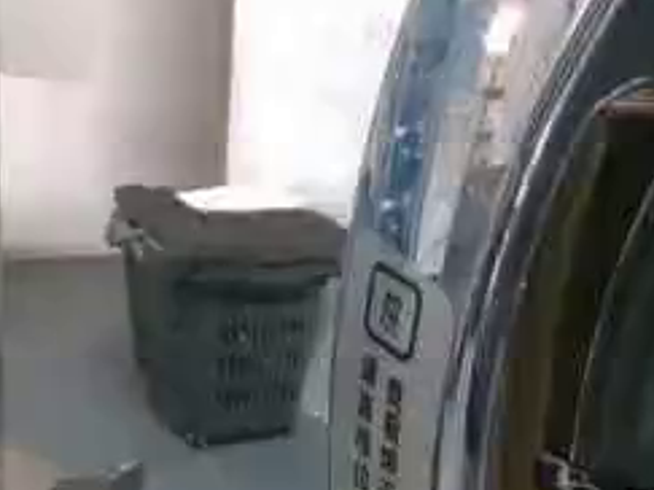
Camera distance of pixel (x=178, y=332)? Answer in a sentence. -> The range from the camera to pixel (x=178, y=332) is 1.50 meters.
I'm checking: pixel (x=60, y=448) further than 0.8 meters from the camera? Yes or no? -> yes
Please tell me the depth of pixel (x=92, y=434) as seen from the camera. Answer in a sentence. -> In this image, the depth of pixel (x=92, y=434) is roughly 1.63 meters.
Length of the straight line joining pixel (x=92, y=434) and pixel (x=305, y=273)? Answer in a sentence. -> The segment joining pixel (x=92, y=434) and pixel (x=305, y=273) has a length of 0.50 meters.
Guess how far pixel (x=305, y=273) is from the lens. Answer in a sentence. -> Pixel (x=305, y=273) sits 1.59 meters from the camera.
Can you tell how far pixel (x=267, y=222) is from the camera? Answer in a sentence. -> The camera sees pixel (x=267, y=222) at a depth of 1.68 meters.
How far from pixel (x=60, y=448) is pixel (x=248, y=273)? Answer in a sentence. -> Between pixel (x=248, y=273) and pixel (x=60, y=448), the distance is 0.47 meters.
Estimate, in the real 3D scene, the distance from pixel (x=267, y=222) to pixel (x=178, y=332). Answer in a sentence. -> The direct distance between pixel (x=267, y=222) and pixel (x=178, y=332) works out to 0.30 meters.
